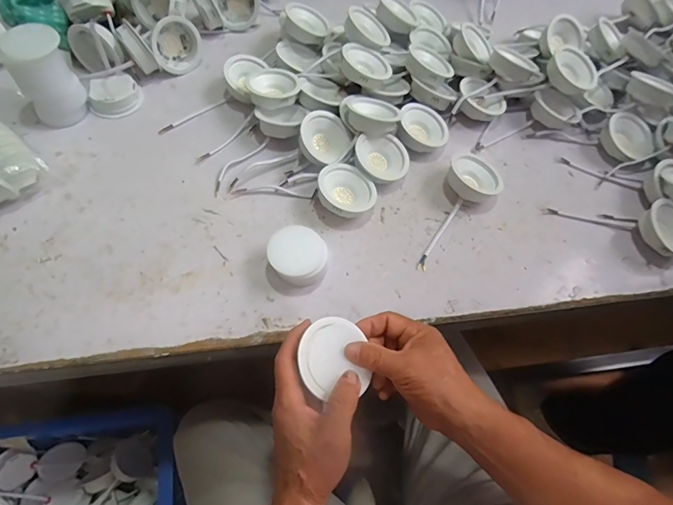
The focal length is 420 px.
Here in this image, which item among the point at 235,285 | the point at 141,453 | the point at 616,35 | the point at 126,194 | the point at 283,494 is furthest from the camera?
the point at 141,453

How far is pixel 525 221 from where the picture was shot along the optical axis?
519mm

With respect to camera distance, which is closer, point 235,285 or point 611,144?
point 235,285

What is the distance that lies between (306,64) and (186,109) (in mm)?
183

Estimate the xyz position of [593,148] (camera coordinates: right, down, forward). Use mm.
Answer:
(358, -145, 583)

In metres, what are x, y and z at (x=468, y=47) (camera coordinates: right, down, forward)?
(0.184, -0.286, 0.582)

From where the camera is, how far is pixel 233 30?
657 millimetres

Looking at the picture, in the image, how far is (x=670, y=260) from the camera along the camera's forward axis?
49.1 centimetres

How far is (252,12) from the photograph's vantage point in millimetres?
655

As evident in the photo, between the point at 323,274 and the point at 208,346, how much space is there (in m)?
0.140

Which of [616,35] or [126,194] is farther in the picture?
[616,35]

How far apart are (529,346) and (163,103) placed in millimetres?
1065

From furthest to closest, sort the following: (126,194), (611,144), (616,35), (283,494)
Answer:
(616,35) → (611,144) → (126,194) → (283,494)

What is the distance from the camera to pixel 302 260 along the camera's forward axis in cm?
44.0

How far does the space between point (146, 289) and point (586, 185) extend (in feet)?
1.824

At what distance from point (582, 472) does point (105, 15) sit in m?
0.772

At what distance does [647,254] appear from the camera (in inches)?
19.53

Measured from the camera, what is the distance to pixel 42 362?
40.5 centimetres

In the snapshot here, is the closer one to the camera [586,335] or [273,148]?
[273,148]

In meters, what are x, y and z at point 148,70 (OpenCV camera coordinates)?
(-0.255, -0.248, 0.567)

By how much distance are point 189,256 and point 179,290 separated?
4.1 cm

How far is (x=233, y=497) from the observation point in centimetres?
48.7

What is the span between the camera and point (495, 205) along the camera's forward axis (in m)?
0.523
